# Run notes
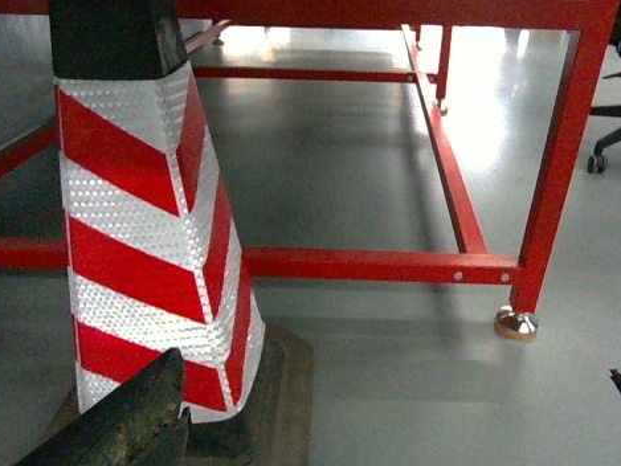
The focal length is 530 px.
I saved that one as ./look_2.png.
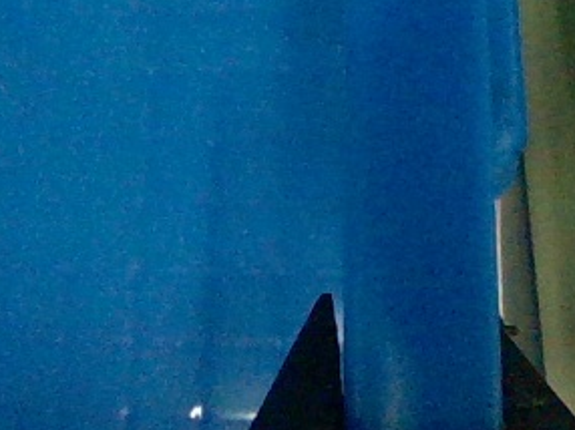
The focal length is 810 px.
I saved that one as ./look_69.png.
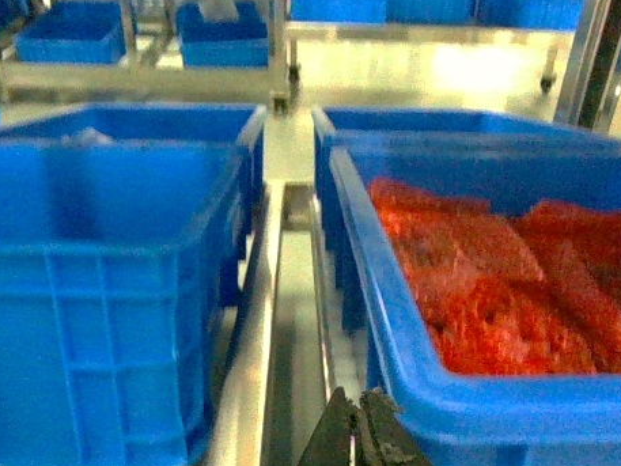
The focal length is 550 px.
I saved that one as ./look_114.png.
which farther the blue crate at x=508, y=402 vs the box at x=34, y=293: The box
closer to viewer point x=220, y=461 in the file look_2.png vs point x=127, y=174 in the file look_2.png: Point x=127, y=174 in the file look_2.png
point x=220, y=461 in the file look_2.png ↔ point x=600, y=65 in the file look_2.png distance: 72.5 centimeters
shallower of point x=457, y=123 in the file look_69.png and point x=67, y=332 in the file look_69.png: Point x=457, y=123 in the file look_69.png
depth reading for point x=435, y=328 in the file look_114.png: 39.3 centimeters
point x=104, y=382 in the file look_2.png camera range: 64.6 centimeters
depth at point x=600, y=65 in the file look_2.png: 68.2 centimeters
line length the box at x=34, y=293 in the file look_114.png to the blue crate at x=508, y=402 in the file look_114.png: 25.3 centimeters
